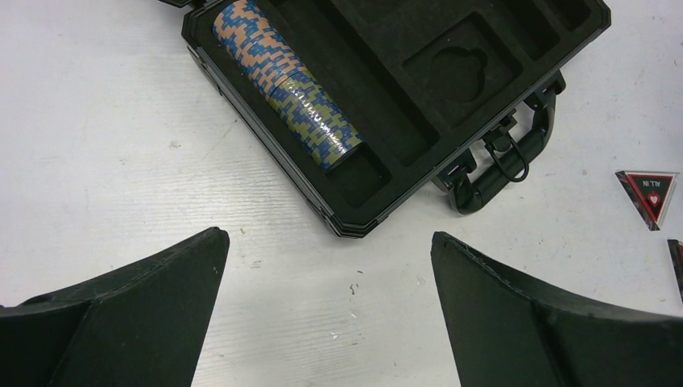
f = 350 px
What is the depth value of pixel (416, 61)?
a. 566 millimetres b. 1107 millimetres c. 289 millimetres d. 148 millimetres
c

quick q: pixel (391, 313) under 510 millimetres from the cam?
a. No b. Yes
b

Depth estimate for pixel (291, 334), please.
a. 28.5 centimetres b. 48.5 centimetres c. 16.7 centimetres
a

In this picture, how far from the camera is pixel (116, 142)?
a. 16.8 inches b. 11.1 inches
b

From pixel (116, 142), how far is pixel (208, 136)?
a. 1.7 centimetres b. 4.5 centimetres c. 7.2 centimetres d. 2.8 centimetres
c

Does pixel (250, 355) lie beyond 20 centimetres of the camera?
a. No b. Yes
b

